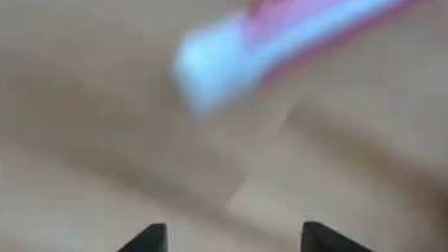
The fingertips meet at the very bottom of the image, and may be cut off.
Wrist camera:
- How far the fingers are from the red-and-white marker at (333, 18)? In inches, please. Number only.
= 2.3
